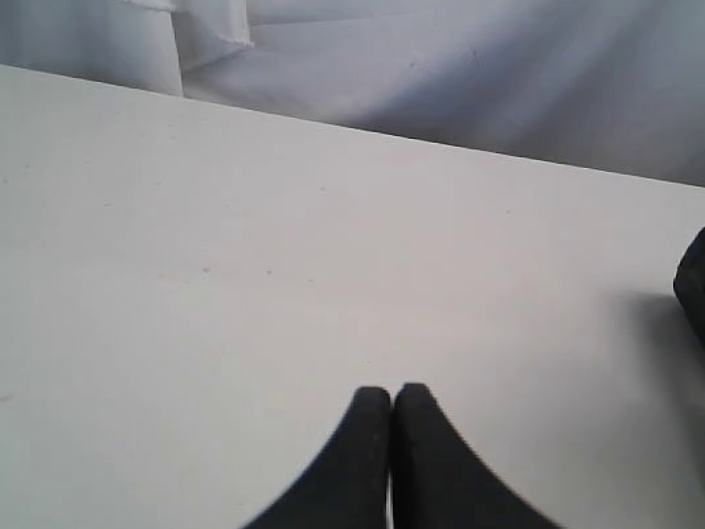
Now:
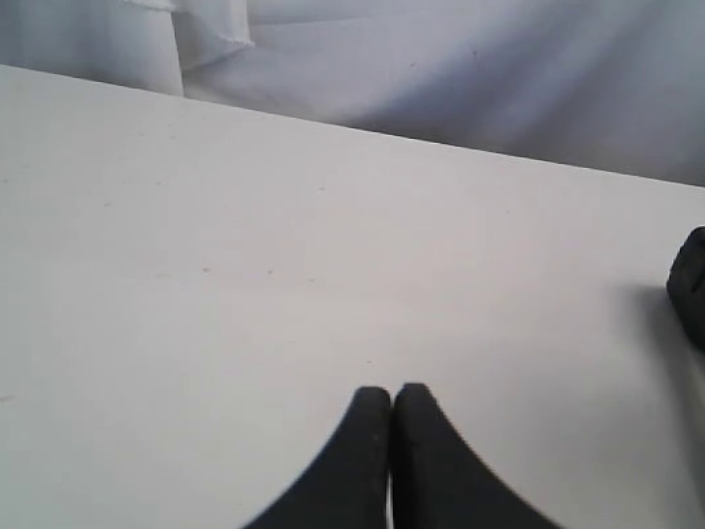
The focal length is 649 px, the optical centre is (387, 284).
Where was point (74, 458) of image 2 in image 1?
[75, 460]
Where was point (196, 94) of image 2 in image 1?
[196, 94]
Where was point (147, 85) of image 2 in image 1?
[147, 85]
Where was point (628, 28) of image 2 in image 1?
[629, 28]
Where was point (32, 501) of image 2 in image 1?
[32, 504]
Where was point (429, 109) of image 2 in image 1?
[429, 109]
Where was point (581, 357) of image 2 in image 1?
[583, 358]
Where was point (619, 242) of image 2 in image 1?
[620, 243]
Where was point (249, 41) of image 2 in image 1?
[249, 42]
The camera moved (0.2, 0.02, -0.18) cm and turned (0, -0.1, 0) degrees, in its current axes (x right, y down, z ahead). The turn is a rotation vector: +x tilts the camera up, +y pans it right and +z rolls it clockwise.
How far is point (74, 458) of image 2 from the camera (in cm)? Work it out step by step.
Same point in image 1: (75, 460)
Lens distortion: small
Corrected for the turn = (75, 460) rotated by (0, 0.1, 0) degrees = (76, 460)
Shift in x = 76 − 74 = 2 px, too small to triangulate
Depth ≈ 31.4 cm
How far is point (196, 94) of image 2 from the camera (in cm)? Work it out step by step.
Same point in image 1: (196, 94)
Lens distortion: small
Corrected for the turn = (196, 94) rotated by (0, 0.1, 0) degrees = (197, 94)
Shift in x = 197 − 196 = 1 px, too small to triangulate
Depth ≈ 88.2 cm
